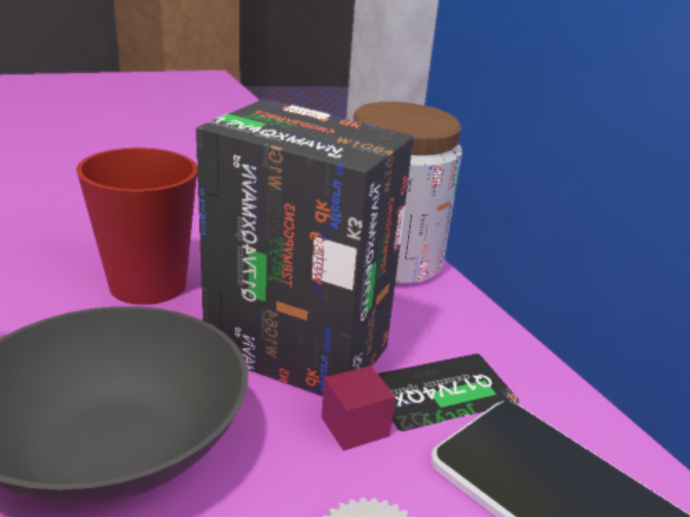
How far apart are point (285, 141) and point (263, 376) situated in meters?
0.15

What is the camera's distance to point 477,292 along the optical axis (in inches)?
21.63

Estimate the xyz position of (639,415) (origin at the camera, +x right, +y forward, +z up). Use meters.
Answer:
(0.388, 0.883, -0.207)

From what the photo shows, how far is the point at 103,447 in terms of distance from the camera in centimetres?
37.8

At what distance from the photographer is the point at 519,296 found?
107.4 centimetres

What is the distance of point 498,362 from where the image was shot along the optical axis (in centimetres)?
47.0

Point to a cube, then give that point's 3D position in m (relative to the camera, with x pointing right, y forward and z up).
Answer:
(357,407), at (0.007, 0.377, -0.080)

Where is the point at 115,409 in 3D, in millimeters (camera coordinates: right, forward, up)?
(-127, 403, -85)

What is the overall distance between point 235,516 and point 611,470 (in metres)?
0.20

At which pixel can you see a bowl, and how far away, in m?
(94, 402), 0.406 m

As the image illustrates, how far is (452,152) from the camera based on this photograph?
1.681 ft

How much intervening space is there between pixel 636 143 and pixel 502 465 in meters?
0.58

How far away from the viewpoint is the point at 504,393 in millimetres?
440

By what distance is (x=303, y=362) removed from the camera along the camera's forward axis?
1.386 ft

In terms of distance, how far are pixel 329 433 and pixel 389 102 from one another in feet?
0.89

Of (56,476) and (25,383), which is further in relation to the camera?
(25,383)

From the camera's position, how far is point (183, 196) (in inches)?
18.56
